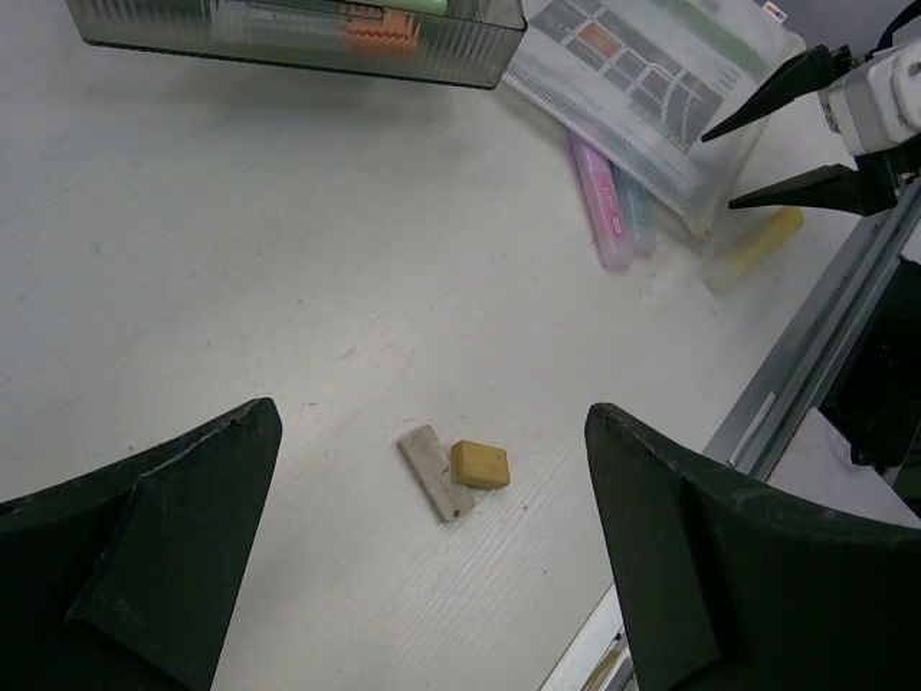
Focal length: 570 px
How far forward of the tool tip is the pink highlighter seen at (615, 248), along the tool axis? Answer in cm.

23.4 cm

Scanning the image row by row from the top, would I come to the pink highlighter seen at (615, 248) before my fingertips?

yes

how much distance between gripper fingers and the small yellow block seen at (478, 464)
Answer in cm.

17.4 cm

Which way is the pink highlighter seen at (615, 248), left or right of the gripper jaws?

right

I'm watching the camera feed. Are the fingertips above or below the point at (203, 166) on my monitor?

below

